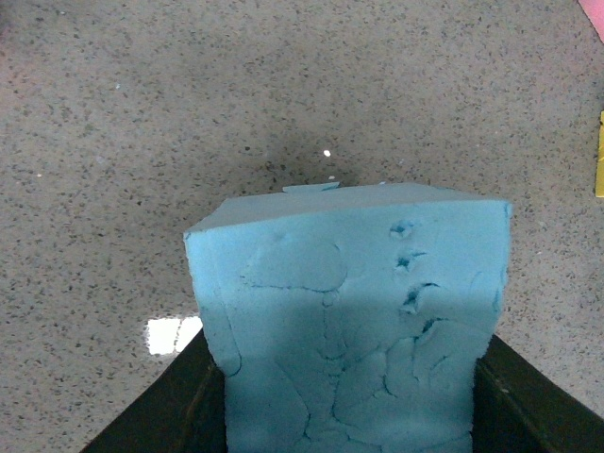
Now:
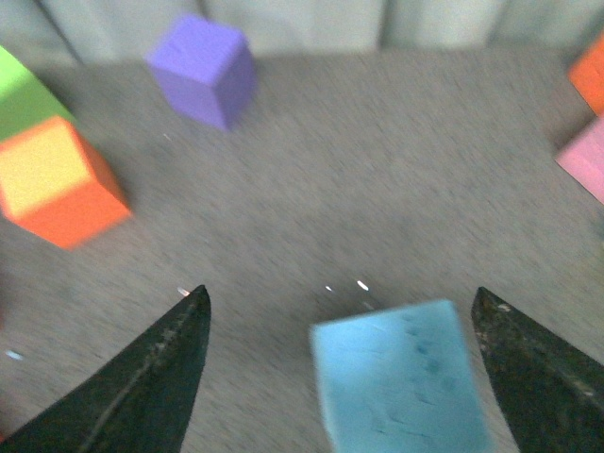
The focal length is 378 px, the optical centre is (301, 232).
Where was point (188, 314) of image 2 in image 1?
on the gripper
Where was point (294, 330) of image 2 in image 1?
hidden
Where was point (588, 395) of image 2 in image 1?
on the gripper
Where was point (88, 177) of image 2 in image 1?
out of view
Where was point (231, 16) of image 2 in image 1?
out of view
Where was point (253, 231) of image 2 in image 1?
[184, 76]
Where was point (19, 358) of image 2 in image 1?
out of view
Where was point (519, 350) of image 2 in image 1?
on the gripper
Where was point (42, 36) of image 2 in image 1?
out of view
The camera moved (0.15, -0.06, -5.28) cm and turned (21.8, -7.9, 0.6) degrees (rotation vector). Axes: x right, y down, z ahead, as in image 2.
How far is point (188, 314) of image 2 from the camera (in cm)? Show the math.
Same point in image 1: it moves with the camera, so can't triangulate
Depth ≈ 8.6 cm
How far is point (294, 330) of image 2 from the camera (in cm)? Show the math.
Same point in image 1: hidden, so can't triangulate
Depth ≈ 26.7 cm
